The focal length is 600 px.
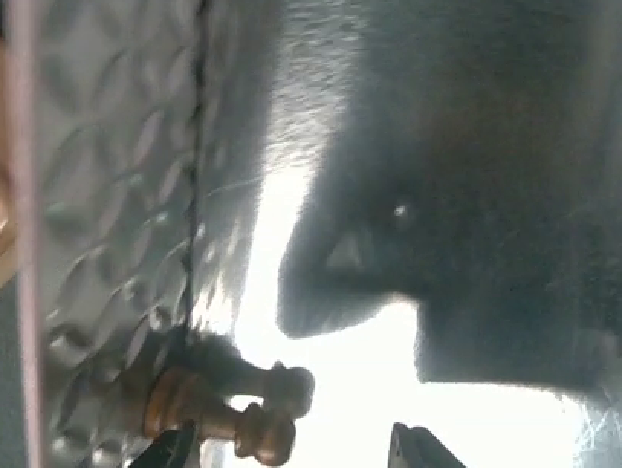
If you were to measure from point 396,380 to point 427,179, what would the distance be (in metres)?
0.039

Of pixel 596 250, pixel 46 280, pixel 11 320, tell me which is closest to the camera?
pixel 46 280

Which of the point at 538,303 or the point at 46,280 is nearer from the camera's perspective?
the point at 46,280

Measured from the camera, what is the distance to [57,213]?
0.070 metres

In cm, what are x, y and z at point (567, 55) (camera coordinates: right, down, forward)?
(3.8, -2.6, 9.0)

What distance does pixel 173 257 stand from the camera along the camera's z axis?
106 millimetres

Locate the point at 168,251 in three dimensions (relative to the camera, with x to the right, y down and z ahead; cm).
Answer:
(-2.5, 0.3, 10.4)

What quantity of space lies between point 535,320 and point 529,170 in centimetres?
2.6

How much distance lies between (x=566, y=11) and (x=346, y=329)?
0.208ft

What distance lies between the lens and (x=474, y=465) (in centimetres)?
11.6

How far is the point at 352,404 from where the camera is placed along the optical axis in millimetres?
118

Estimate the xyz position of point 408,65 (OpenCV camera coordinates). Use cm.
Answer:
(1.5, -2.7, 9.6)

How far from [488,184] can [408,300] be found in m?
0.025

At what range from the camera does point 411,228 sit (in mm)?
104

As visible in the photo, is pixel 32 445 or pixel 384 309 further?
pixel 384 309

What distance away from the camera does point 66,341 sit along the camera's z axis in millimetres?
77

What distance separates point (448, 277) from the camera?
10.5cm

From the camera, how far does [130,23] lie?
77 millimetres

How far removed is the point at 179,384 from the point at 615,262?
3.07 inches

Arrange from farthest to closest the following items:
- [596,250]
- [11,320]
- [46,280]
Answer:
1. [11,320]
2. [596,250]
3. [46,280]

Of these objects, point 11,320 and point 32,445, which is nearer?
point 32,445

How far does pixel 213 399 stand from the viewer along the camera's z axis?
0.365ft
